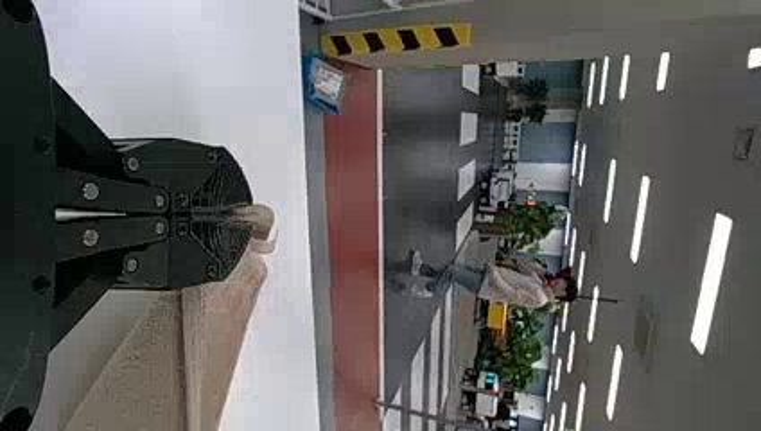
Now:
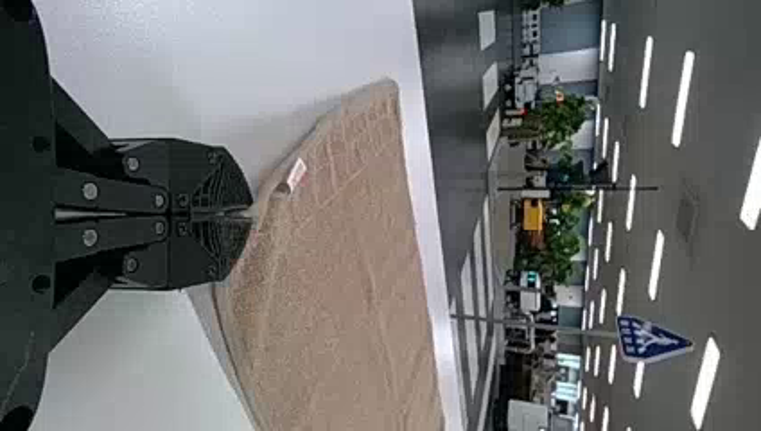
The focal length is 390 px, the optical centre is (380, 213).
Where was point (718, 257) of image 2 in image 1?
[672, 380]
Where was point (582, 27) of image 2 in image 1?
[558, 144]
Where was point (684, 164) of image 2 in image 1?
[642, 281]
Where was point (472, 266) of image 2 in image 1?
[427, 356]
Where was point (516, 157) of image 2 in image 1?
[485, 251]
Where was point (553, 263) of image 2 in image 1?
[514, 367]
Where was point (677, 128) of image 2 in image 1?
[635, 245]
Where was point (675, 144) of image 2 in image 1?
[633, 260]
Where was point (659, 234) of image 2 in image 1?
[618, 348]
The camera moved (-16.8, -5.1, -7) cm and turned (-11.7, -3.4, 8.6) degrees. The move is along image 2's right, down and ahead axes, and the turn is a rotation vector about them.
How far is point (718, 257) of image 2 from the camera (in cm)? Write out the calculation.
In image 1: (672, 380)
Lens distortion: small
With the camera's turn undone = (672, 380) rotated by (11.7, 3.4, -8.6) degrees = (709, 252)
Disparity in x = 709 − 718 = -9 px, too small to triangulate
Depth by eye ≈ 409.6 cm
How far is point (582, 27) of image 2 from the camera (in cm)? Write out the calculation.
In image 1: (558, 144)
Lens distortion: small
With the camera's turn undone = (558, 144) rotated by (11.7, 3.4, -8.6) degrees = (580, 23)
Disparity in y = 23 − 27 = -4 px, too small to triangulate
Depth by eye ≈ 1272.4 cm
